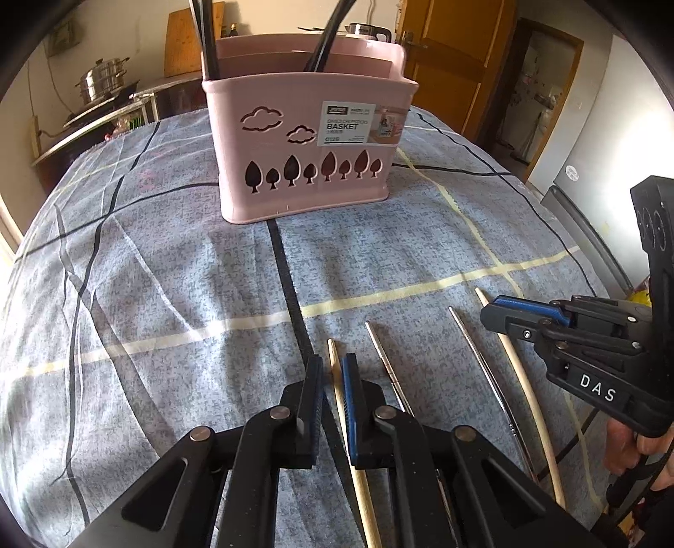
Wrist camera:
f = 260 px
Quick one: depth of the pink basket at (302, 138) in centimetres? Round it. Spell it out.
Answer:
Fifteen centimetres.
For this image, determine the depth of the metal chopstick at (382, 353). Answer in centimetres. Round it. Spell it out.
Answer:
Fourteen centimetres.
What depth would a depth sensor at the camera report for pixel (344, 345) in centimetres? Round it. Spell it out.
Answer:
Fourteen centimetres.
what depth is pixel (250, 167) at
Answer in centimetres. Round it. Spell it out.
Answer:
Fifteen centimetres.
